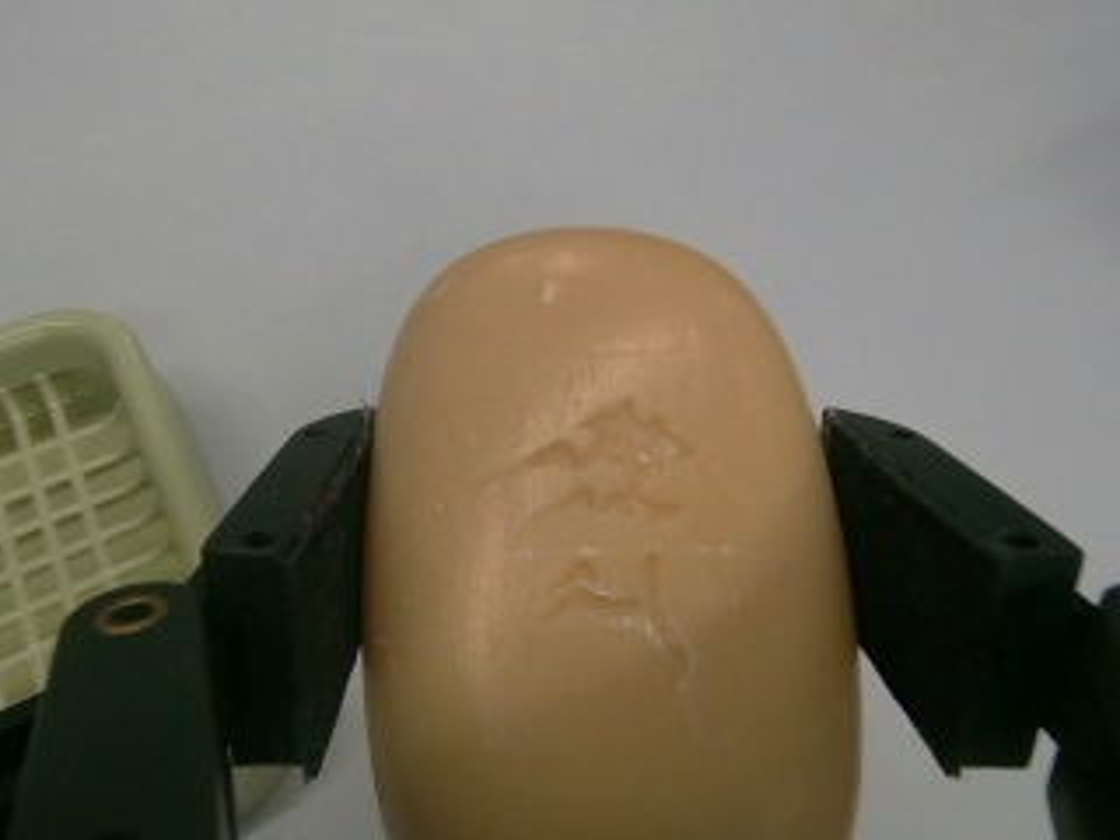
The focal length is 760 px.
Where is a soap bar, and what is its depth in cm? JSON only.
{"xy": [614, 652], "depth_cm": 7.3}
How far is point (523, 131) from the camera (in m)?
0.281
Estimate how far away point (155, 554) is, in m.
0.172
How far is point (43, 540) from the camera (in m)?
0.171
